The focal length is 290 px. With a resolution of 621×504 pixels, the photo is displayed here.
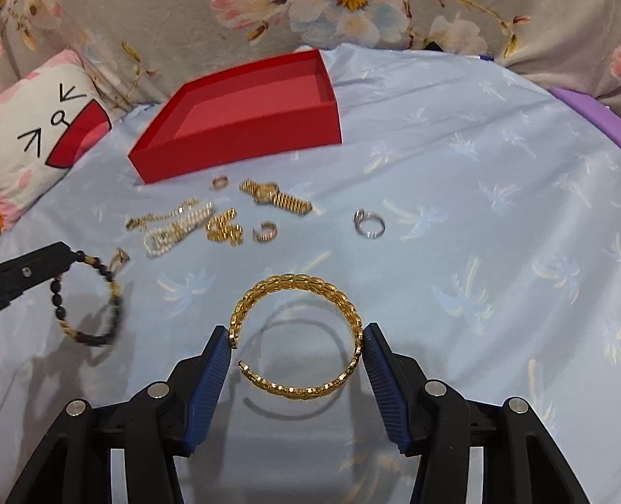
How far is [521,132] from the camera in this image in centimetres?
27.3

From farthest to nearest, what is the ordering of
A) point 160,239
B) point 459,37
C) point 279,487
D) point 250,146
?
point 459,37 > point 250,146 > point 160,239 > point 279,487

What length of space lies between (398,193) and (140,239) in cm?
23.2

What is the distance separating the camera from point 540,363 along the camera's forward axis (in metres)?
0.12

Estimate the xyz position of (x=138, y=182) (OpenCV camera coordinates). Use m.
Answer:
(-0.220, -0.091, 0.327)

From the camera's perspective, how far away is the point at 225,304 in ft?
0.59

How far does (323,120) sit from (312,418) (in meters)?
0.25

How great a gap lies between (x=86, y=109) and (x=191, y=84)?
0.29 m

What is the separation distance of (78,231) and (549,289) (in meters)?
0.46

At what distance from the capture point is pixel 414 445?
6.0cm

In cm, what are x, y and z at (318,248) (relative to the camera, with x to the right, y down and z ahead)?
(0.5, -0.2, 20.0)

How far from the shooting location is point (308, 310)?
0.17 meters

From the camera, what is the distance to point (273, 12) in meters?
0.42

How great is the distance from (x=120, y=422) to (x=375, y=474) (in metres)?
0.11

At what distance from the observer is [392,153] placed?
10.50 inches

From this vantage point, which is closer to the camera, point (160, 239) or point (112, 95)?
point (160, 239)

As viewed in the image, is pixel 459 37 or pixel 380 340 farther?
pixel 459 37

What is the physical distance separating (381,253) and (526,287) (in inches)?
3.93

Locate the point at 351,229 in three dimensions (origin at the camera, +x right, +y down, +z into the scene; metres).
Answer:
(0.029, -0.016, 0.207)

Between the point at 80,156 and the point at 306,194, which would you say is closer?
the point at 306,194

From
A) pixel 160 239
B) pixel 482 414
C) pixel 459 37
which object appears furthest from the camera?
pixel 459 37

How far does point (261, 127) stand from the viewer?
0.27 metres

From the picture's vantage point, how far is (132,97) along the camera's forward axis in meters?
0.56
